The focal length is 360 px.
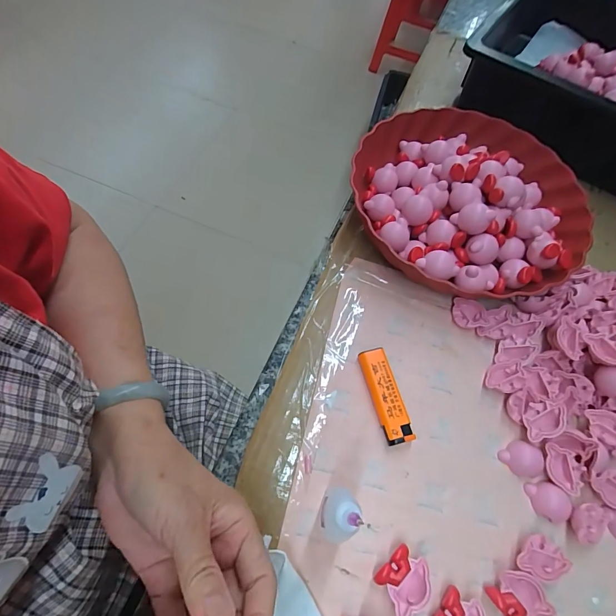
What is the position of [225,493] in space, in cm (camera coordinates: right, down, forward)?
(-5.2, 11.7, 23.1)

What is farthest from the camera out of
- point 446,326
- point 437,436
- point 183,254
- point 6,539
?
point 183,254

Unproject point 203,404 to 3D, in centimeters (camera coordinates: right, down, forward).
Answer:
(-11.1, 10.3, 38.9)

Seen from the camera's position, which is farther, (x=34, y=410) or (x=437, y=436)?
(x=437, y=436)

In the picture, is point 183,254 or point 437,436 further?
point 183,254

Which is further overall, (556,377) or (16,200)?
(556,377)

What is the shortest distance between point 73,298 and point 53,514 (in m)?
0.150

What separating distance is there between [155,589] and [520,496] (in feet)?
0.890

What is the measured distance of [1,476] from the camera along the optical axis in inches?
6.20

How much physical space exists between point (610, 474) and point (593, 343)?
0.106 meters

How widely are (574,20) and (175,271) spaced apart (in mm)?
1417

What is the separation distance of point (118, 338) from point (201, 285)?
133.9 cm

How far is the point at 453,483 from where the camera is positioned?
290 millimetres

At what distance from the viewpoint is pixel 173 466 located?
0.222 metres

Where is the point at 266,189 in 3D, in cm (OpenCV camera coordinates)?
(-22.8, -65.1, 200.9)

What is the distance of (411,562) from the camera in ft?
0.832

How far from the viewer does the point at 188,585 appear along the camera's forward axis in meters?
0.186

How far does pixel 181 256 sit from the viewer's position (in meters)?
1.527

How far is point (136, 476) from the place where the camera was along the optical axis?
0.215m

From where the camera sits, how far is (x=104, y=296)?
0.948 ft

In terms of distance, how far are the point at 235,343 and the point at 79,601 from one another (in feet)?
4.615

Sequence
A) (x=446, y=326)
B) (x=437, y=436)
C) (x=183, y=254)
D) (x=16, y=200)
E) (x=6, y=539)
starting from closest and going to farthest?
(x=6, y=539) < (x=16, y=200) < (x=437, y=436) < (x=446, y=326) < (x=183, y=254)

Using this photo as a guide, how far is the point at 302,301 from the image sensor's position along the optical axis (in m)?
0.360
